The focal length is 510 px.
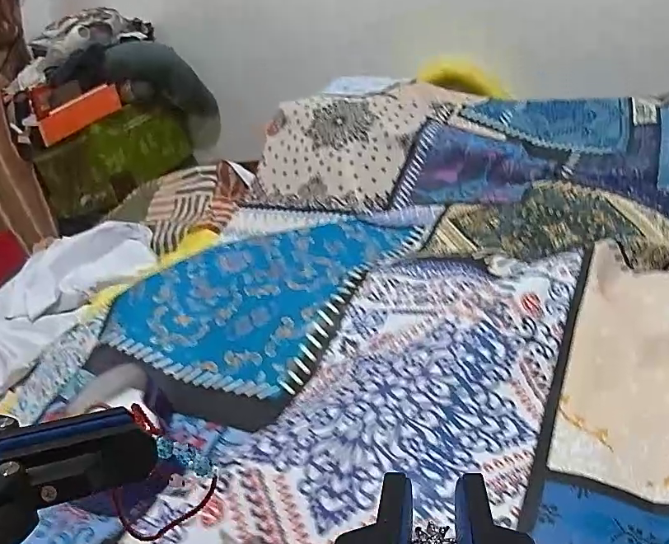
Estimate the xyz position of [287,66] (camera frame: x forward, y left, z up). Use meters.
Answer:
(1.620, 0.176, 0.695)

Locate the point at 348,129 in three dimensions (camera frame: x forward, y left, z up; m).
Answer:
(0.691, -0.014, 0.198)

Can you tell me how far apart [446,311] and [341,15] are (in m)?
1.418

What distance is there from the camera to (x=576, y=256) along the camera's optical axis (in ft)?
0.988

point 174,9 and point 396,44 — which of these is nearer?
point 396,44

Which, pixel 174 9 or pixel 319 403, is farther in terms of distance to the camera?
pixel 174 9

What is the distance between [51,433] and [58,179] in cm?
181.5

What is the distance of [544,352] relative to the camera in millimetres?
246

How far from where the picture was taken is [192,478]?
0.745ft

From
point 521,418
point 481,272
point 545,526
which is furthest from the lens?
point 481,272

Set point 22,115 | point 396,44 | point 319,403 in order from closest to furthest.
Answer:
point 319,403, point 396,44, point 22,115

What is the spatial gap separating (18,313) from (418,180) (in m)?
0.725

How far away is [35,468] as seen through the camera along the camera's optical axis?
121 millimetres

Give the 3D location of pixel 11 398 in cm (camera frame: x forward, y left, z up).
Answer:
(68.2, 52.8, -16.9)

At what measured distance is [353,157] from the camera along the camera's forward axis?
0.670 metres

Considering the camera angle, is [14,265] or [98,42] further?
[98,42]

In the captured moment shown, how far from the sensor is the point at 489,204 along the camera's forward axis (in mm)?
492

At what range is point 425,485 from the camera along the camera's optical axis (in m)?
0.188

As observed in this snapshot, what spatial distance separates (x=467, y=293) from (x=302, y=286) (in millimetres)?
132

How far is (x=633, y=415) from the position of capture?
209mm

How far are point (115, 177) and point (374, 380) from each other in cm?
128.6

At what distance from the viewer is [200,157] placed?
1.974 metres

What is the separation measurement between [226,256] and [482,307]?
0.853 feet
